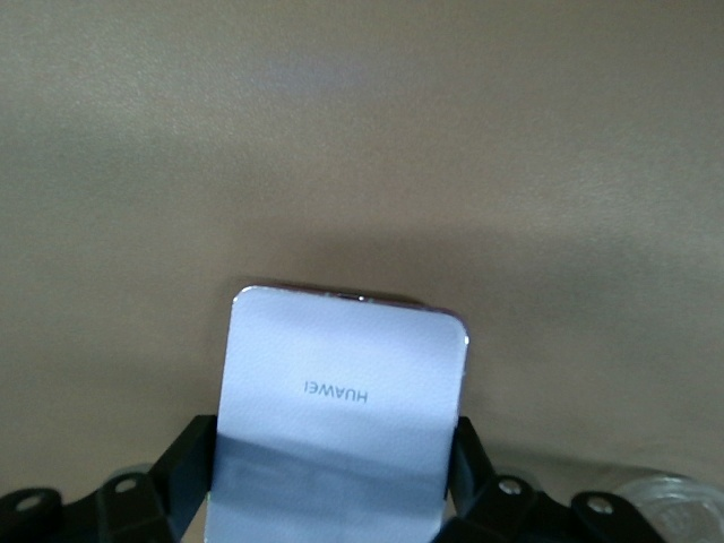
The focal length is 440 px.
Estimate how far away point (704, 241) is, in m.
0.147
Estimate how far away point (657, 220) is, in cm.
14.5
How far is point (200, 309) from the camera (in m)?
0.152
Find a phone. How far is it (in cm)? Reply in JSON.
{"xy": [343, 384], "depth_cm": 13.5}
